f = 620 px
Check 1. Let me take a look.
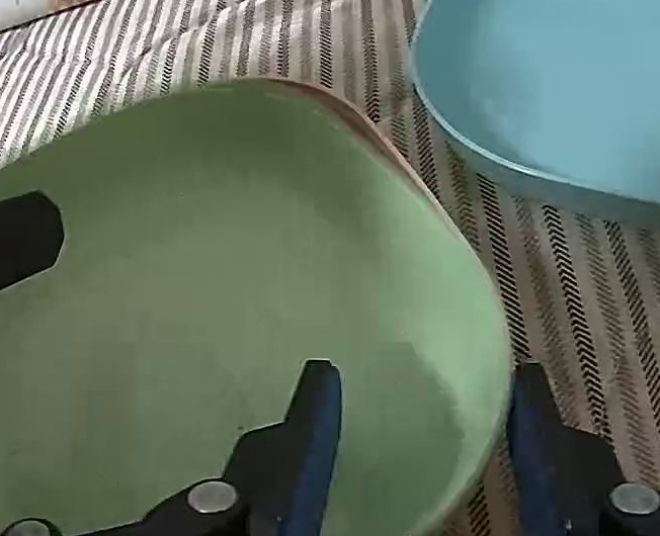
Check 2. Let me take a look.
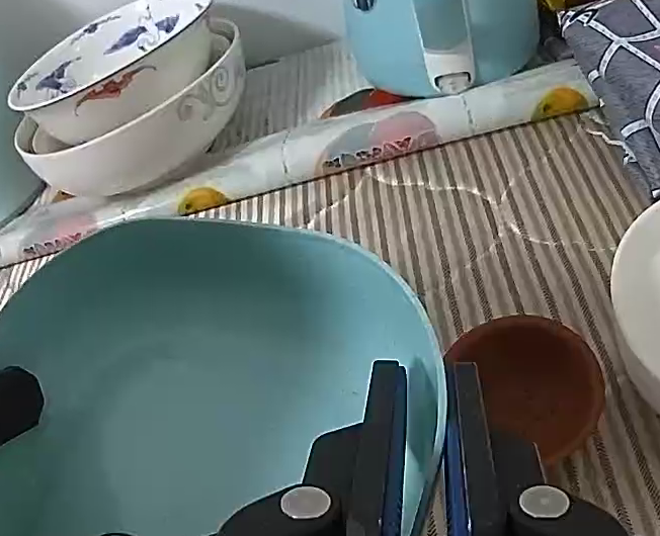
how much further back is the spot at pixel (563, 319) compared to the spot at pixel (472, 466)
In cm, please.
20.2 cm
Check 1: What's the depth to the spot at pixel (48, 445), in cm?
15.4 cm
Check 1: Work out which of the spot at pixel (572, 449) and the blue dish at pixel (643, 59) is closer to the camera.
the spot at pixel (572, 449)
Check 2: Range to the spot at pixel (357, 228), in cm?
37.5 cm
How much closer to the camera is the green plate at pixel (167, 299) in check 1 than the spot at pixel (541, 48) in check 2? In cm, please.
26.8 cm
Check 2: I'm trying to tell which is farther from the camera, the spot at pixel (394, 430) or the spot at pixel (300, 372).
the spot at pixel (300, 372)
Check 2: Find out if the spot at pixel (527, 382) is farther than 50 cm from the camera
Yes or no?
no
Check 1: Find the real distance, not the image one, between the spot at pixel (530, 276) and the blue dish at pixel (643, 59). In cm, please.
9.1 cm
